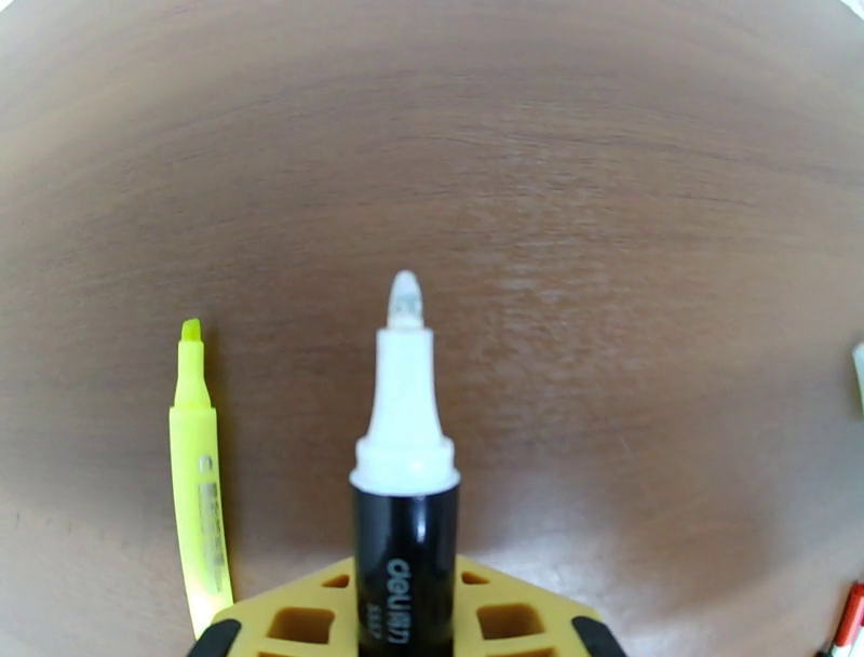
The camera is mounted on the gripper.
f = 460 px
### lateral offset of the yellow highlighter from the gripper fingers in cm? A rough figure will do. Say it as you would aloud.
left: six centimetres

### Tell me the gap between the fingertips and the marker @ column 403, row 478. Answer in cm. A rough figure will do. Say it as you would aloud.
five centimetres

